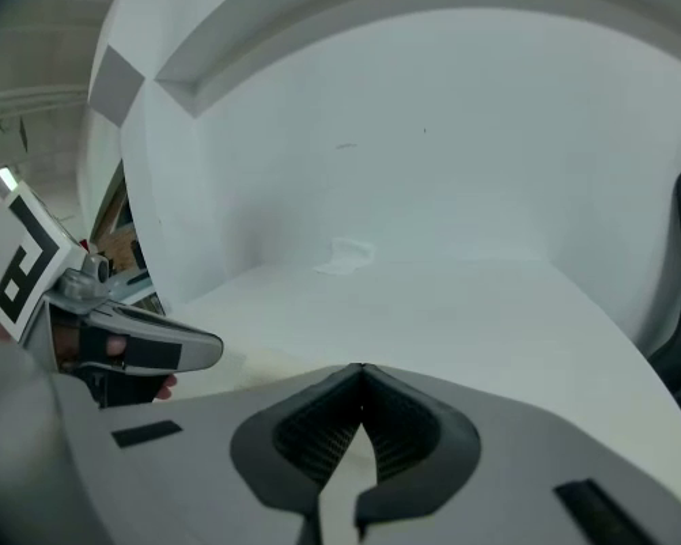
So how far away from us is pixel (530, 102) in this picture (millimetres)?
209mm
what is distance between pixel (246, 95) and pixel (517, 302)
Give it in millimetres.
793mm
Depth of pixel (246, 95) from the viewer (millimetres)?
452mm
Tell me how far into the scene pixel (333, 318) sits, measured from the camera. Give it in millimetres.
312mm
Quick one: depth of pixel (201, 162) (millimetres)?
621mm
What is the distance between the camera and pixel (302, 277) (millimetres)?
485mm
